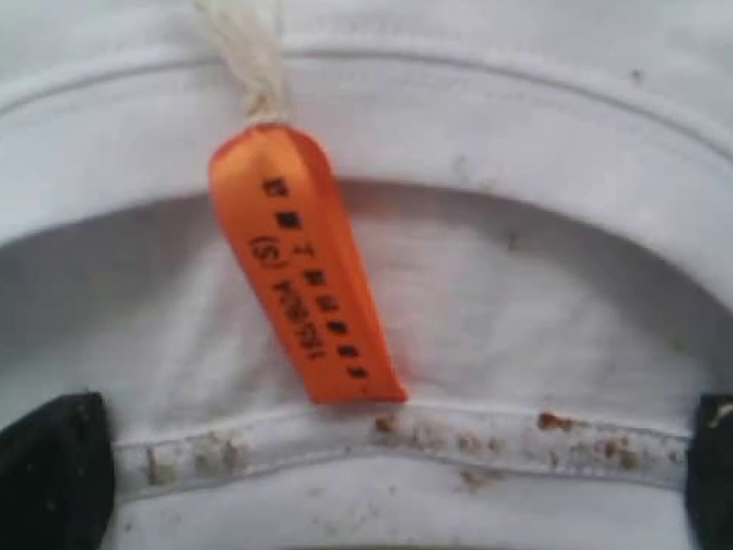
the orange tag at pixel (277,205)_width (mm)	15
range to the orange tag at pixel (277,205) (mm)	93
